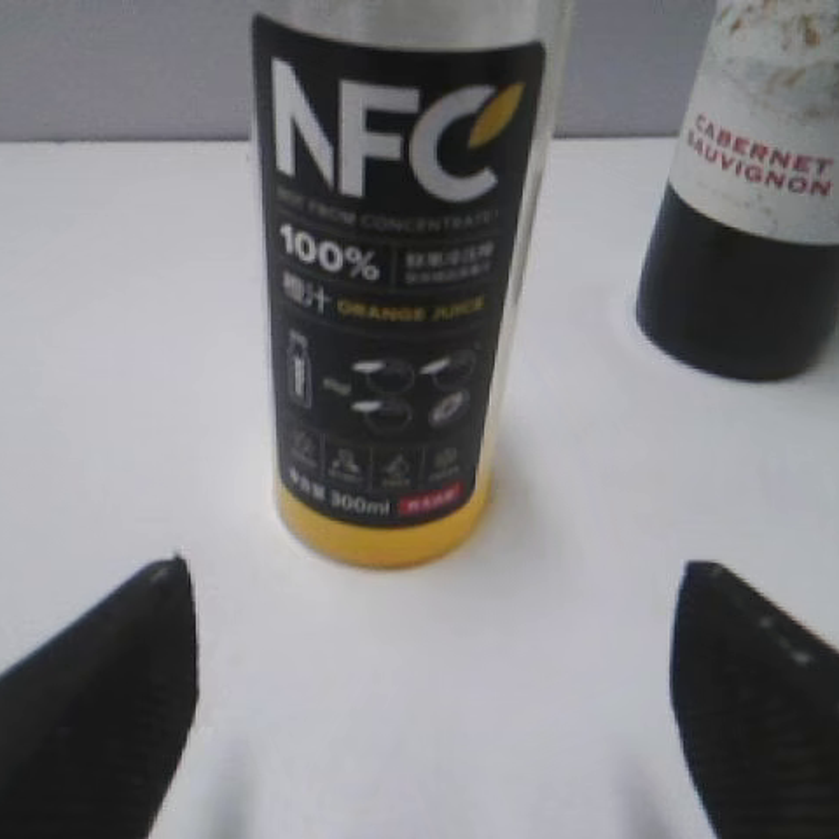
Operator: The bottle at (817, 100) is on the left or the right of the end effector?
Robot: Right
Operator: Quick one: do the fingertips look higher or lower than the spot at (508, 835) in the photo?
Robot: Higher
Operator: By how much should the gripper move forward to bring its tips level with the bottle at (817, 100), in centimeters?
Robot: 11cm
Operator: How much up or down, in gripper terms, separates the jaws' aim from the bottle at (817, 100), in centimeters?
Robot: 7cm up
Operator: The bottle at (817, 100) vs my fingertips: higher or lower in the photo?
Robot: Higher
